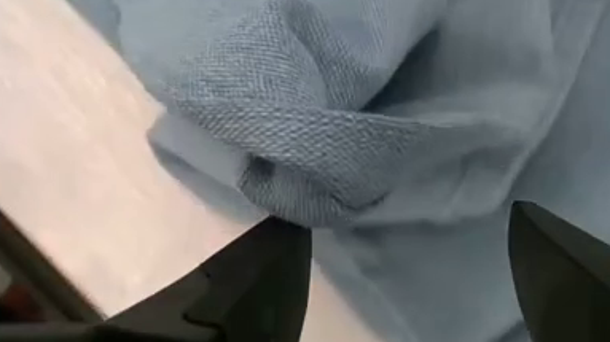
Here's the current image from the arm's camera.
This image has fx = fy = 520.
The camera sees pixel (211, 245) at a depth of 0.277 m.
The range from the camera to pixel (5, 38) is 0.303 m.
Of the two, pixel (177, 202) and pixel (292, 310), the farther is pixel (177, 202).
The camera is separated from pixel (598, 159) by 0.217 m.
